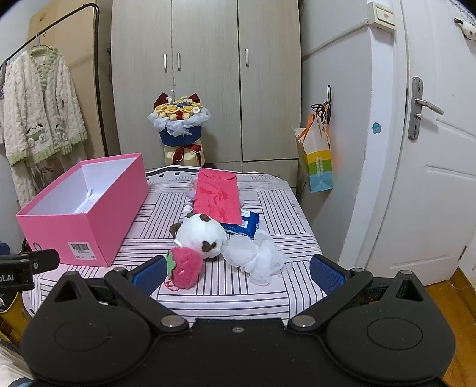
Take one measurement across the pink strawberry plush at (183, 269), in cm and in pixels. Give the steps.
Physical span ≈ 6.1 cm
Edge pixels: (182, 289), (185, 247)
Span in the image = √((185 − 182)² + (289 − 247)²) = 42 px
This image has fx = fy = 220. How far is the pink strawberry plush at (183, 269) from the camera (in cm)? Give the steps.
Depth = focal length × physical span / span in the image = 220 × 6.1 / 42 = 32.0 cm
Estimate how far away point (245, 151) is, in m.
1.253
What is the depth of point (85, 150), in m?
1.194
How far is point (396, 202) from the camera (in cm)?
68.4
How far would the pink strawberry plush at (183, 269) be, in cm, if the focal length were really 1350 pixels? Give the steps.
Depth = focal length × physical span / span in the image = 1350 × 6.1 / 42 = 196.1 cm
